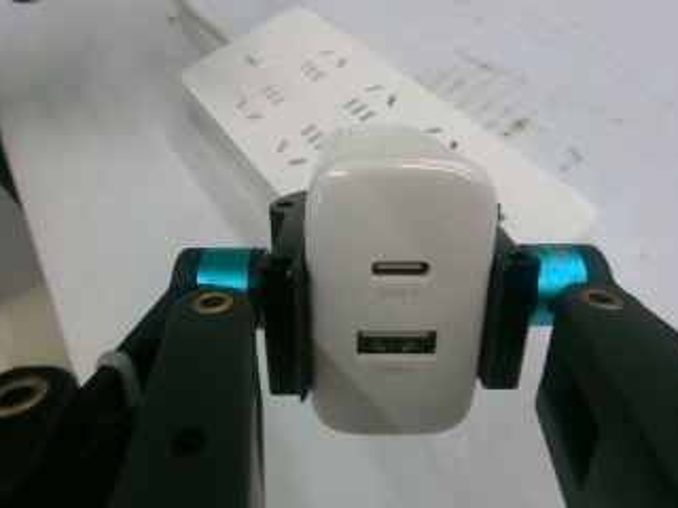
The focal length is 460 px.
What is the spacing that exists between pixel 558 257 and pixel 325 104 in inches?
6.39

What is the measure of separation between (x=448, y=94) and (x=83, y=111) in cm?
24.1

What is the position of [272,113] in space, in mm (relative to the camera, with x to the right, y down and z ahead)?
(-33, -70, 228)

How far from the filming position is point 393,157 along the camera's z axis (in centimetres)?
7.8

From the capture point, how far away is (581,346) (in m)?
0.067

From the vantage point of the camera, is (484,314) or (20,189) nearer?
(484,314)

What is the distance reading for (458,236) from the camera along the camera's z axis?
81 millimetres

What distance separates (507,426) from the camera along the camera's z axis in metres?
0.161

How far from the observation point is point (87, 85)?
0.328 meters

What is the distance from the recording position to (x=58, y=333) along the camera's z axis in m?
0.362

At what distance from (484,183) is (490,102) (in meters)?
0.187

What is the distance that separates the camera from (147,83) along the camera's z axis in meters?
0.314

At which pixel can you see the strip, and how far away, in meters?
(350, 109), 0.219 meters

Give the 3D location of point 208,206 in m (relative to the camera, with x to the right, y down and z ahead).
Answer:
(-0.069, -0.025, 0.244)

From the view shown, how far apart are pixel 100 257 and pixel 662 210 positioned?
26.5cm

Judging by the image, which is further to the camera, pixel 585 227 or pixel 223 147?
pixel 223 147

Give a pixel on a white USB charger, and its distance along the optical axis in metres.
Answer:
(397, 282), 0.083 metres

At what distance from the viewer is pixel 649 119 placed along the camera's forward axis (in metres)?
0.219

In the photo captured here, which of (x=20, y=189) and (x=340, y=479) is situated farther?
(x=20, y=189)
